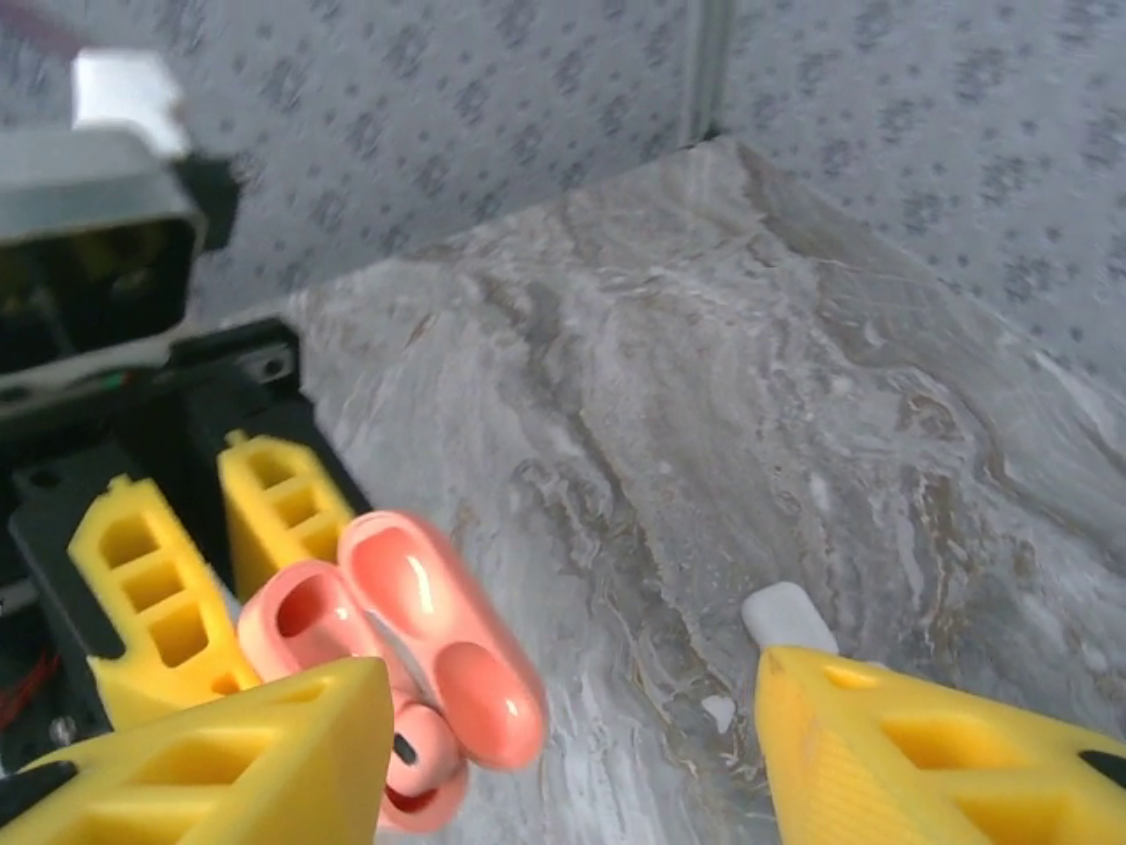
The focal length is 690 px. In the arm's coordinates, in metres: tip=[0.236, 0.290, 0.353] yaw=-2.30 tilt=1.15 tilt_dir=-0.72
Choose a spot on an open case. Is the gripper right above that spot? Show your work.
Open case: pixel (431, 643)
Going straight down, the gripper lands: below the picture
Error right in the picture ≈ -0.029 m
Error up in the picture ≈ 0.024 m
Picture right, in the arm's axes = (cos(yaw), sin(yaw)) = (cos(-2.30), sin(-2.30)) = (-0.666, -0.746)
Picture up, in the arm's axes = (-sin(yaw), cos(yaw)) = (0.746, -0.666)
Move = error right × picture right + error up × picture up = -0.029 × (-0.666, -0.746) + 0.024 × (0.746, -0.666) = (0.037, 0.006) m
Target = tip + move = (0.236, 0.290) + (0.037, 0.006) = (0.273, 0.296) m
Length of the move = √(0.037² + 0.006²) = 0.037 m
Lined up (within 0.02 m)? 0.037 ≥ 0.02, so no
